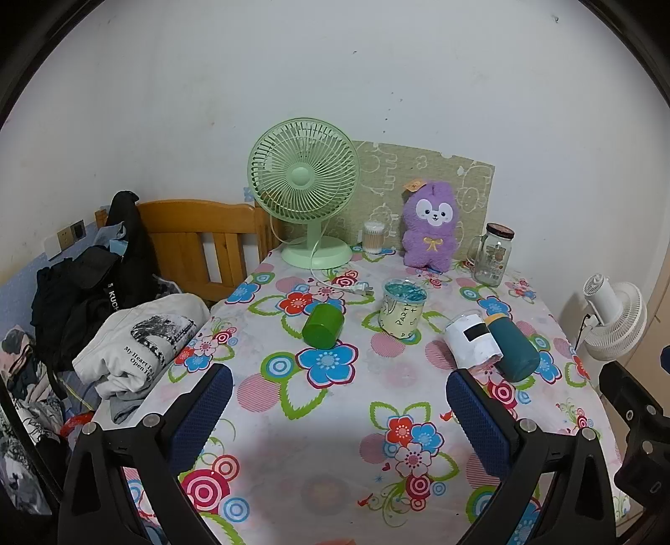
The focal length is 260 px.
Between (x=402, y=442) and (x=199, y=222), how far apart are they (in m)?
0.798

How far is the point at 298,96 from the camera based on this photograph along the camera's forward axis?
0.522m

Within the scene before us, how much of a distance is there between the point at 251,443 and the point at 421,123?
716 mm

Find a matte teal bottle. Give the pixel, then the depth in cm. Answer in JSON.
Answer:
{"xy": [513, 349], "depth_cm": 30.4}

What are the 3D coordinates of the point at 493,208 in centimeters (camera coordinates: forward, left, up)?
(58.8, -43.1, 23.3)

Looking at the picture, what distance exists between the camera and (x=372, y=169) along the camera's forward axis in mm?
604

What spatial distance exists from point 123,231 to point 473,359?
0.986m

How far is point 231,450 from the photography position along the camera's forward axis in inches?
8.80

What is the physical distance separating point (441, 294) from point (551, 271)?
50.6cm

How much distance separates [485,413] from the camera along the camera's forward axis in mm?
73

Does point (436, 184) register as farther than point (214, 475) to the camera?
Yes

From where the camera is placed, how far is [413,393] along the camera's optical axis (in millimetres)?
304

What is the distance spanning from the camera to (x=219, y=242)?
750 mm

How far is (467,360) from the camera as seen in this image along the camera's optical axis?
0.304 meters

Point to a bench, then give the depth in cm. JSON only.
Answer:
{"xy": [335, 428], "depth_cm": 26.2}

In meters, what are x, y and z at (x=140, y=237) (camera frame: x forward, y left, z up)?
(0.691, 0.689, 0.191)

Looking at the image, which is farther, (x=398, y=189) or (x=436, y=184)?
(x=398, y=189)

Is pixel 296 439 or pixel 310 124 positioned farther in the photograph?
pixel 310 124

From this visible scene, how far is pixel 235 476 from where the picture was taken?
19.9 centimetres
